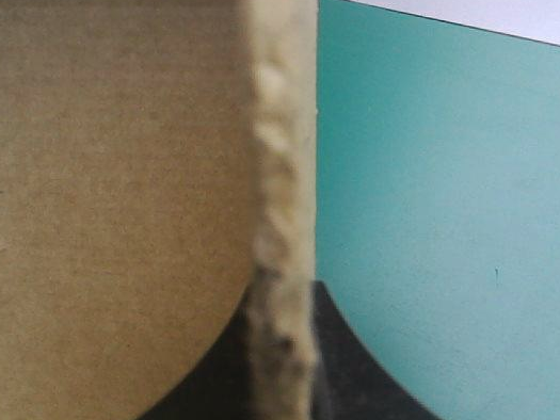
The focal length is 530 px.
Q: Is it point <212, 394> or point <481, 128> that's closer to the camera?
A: point <212, 394>
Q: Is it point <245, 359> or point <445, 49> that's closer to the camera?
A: point <245, 359>
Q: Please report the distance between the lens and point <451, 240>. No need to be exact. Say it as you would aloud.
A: four hundred twenty-one millimetres
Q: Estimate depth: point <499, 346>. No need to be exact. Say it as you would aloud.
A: three hundred eighty-four millimetres
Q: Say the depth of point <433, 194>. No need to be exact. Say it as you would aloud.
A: four hundred thirty-nine millimetres
